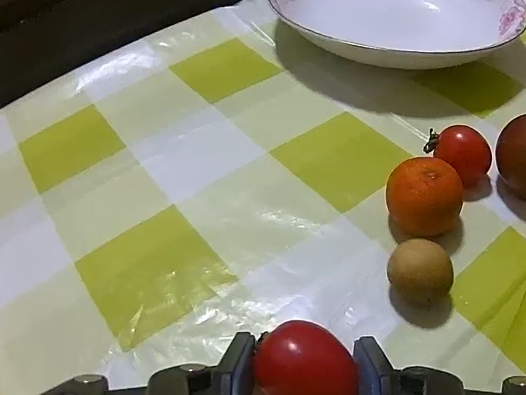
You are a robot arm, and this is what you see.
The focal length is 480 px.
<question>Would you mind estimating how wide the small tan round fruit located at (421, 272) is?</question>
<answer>Approximately 2.6 centimeters.</answer>
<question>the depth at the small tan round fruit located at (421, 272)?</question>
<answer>About 17.3 centimeters from the camera.</answer>
